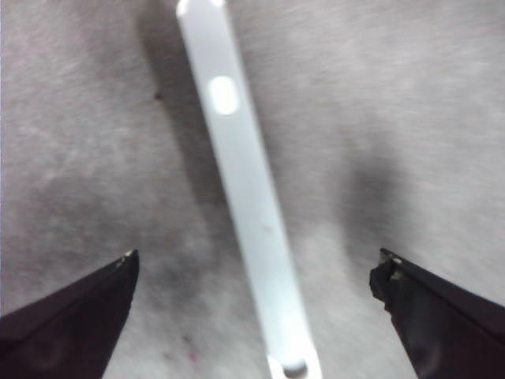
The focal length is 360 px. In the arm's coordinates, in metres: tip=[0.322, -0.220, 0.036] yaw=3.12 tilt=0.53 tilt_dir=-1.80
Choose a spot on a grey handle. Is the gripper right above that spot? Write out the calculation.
Grey handle: pixel (248, 198)
Spot straight below the gripper: (252, 260)
Gap right in the image ≈ -0.002 m
Gap up in the image ≈ 0.027 m
Image right, in the arm's axes = (cos(yaw), sin(yaw)) = (cos(3.12), sin(3.12)) = (-1.000, 0.022)
Image up, in the arm's axes = (-sin(yaw), cos(yaw)) = (-0.022, -1.000)
Move = gap right * image right + gap up * image up = -0.002 * (-1.000, 0.022) + 0.027 * (-0.022, -1.000) = (0.001, -0.027) m
Target = tip + move = (0.322, -0.220) + (0.001, -0.027) = (0.323, -0.247) m
Length of the move = sqrt(0.001^2 + (-0.027)^2) = 0.027 m
Lined up (within 0.02 m)? 0.027 >= 0.02, so no
